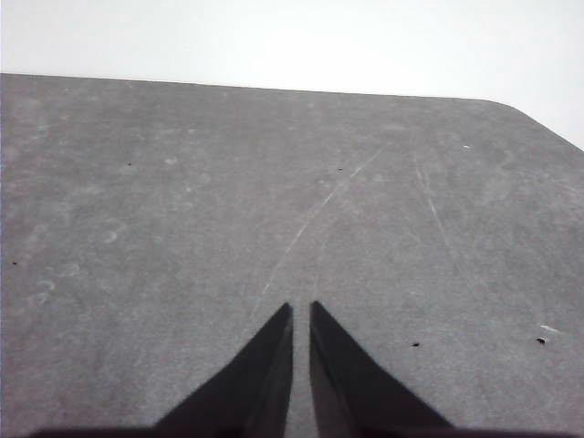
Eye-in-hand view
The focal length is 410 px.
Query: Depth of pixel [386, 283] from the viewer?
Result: ~319 mm
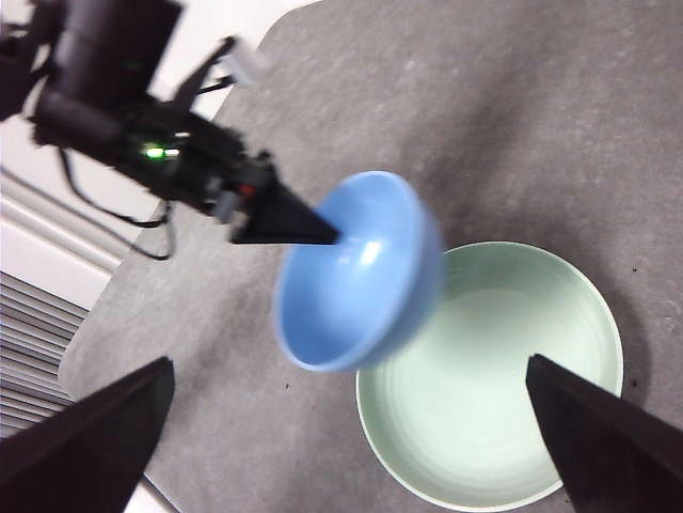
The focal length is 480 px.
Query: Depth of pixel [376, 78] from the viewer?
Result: ~654 mm
